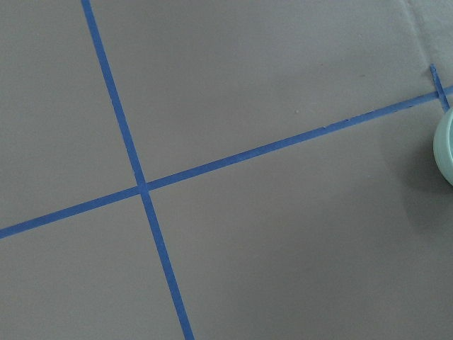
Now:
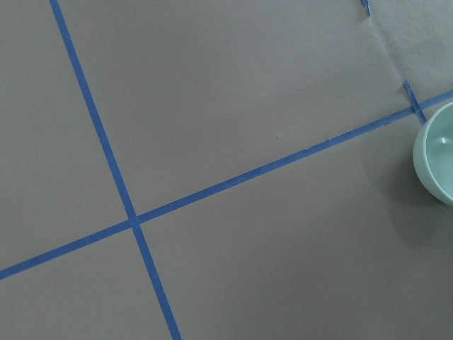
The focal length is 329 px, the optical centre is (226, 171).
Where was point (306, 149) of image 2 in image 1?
[324, 126]
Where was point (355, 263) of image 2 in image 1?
[364, 246]
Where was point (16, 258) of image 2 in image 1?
[21, 217]
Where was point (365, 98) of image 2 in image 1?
[389, 79]
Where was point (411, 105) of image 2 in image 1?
[435, 89]
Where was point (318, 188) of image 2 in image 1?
[333, 168]
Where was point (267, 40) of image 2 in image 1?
[293, 10]
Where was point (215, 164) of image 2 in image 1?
[229, 136]
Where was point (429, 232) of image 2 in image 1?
[441, 221]
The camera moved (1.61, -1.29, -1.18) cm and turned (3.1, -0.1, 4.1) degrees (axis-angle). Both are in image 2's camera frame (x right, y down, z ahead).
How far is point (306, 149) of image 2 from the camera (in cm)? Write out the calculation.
Same point in image 1: (324, 126)
Lens distortion: small
With the camera's turn undone = (324, 126) rotated by (-3.1, 0.1, -4.1) degrees = (321, 137)
Shift in x = 321 - 306 = 15 px
Pixels from centre = 321 - 226 = 95 px
Depth = (focal length * move right - pixels from centre * move ahead) / shift = (329 * 1.61 - 95 * (-1.18)) / 15 = (529.69 - (-112.1)) / 15 = 641.79 / 15 = 42.8 cm
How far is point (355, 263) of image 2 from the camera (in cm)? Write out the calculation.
Same point in image 1: (364, 246)
Lens distortion: small
With the camera's turn undone = (364, 246) rotated by (-3.1, 0.1, -4.1) degrees = (372, 255)
Shift in x = 372 - 355 = 17 px
Pixels from centre = 372 - 226 = 146 px
Depth = (focal length * move right - pixels from centre * move ahead) / shift = (329 * 1.61 - 146 * (-1.18)) / 17 = (529.69 - (-172.28)) / 17 = 701.97 / 17 = 41.3 cm
